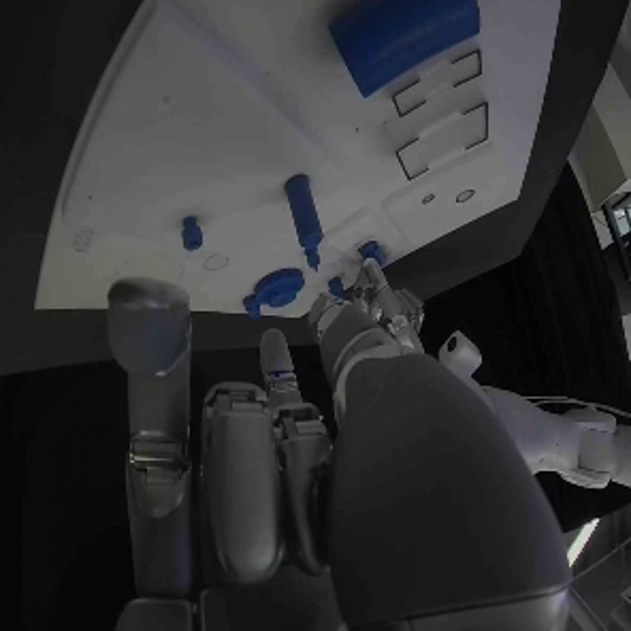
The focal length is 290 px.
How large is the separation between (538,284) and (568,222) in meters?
0.314

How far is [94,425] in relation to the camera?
0.658m

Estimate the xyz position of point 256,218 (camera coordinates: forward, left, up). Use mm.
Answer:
(208, 43, 58)

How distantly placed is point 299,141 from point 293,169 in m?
0.020

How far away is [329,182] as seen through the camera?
0.200 metres

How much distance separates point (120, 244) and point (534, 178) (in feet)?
1.393

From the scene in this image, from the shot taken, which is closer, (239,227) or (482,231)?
(239,227)

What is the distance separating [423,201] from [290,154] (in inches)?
6.31

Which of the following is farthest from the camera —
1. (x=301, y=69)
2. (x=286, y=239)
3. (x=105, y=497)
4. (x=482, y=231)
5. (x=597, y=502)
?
(x=597, y=502)

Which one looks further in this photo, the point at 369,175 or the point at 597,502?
the point at 597,502

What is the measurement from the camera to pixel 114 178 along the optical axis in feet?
0.407

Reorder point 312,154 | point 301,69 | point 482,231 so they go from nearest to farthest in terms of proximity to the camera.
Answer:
point 301,69 < point 312,154 < point 482,231

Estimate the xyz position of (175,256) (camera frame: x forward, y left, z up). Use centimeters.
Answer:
(22.8, 11.7, 4.2)

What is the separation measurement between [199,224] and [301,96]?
0.306 ft

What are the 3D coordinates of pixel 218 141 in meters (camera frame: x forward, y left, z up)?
(0.139, 0.051, 0.073)

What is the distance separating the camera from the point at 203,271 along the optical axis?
0.872 feet

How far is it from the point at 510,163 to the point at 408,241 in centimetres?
15.1

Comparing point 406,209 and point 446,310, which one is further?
point 446,310

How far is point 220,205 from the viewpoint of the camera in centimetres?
18.1

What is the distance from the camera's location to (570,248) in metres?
1.071

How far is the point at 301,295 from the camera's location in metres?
0.423

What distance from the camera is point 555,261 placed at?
111.6 cm

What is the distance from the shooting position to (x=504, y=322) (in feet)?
4.125
